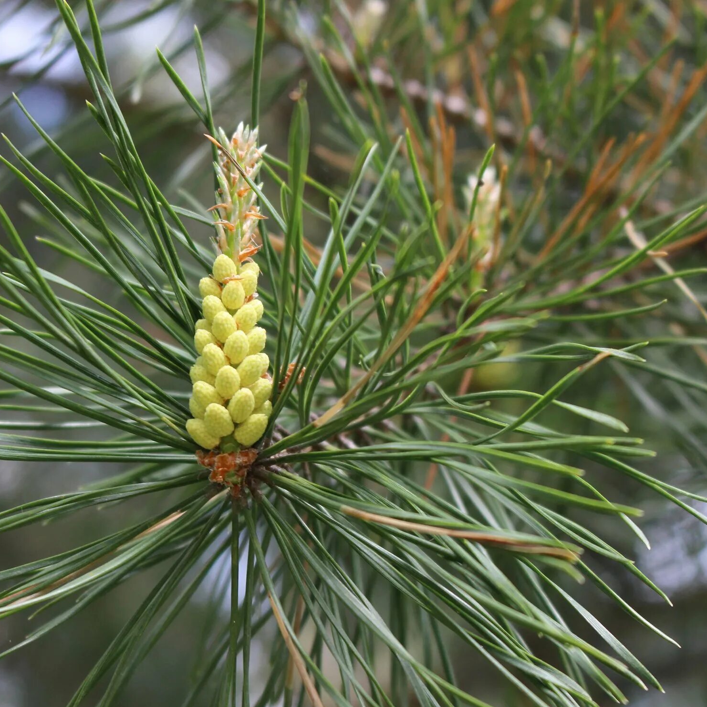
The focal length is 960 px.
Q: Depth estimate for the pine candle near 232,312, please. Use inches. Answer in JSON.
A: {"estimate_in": 5.7}
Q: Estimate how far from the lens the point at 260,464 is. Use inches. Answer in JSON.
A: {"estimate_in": 5.8}
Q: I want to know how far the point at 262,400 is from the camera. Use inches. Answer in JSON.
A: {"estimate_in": 5.7}
